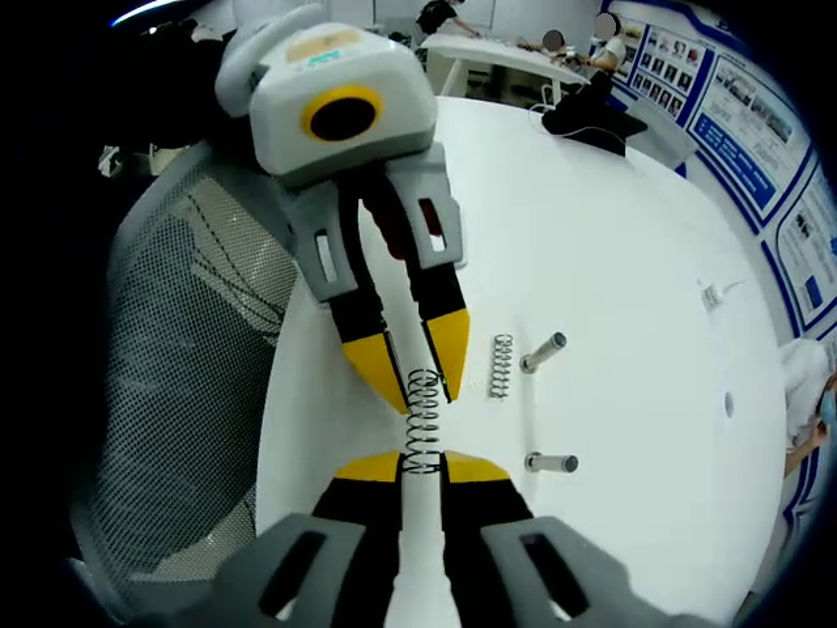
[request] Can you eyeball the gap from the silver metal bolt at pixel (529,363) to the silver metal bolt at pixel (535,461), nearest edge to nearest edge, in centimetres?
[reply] 7 cm
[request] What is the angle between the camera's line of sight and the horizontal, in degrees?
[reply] 63 deg
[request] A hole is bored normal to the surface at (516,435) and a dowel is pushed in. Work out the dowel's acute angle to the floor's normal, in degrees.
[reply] 0 deg
